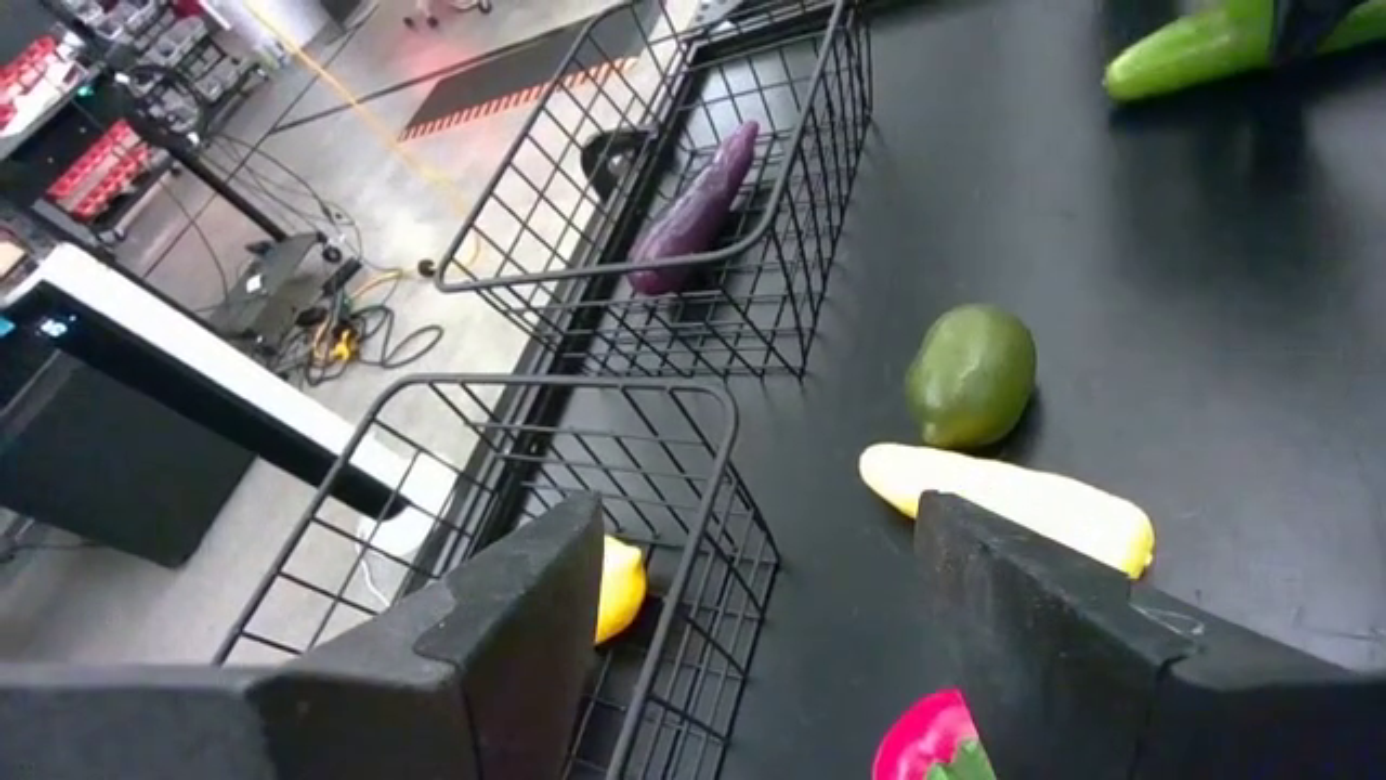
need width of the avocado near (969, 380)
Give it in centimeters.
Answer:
About 5.5 cm across.
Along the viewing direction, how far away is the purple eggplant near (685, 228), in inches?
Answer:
The depth is 18.9 in.
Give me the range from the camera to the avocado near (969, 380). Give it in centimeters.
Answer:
30.7 cm.
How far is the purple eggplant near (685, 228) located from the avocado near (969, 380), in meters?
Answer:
About 0.241 m, straight-line.
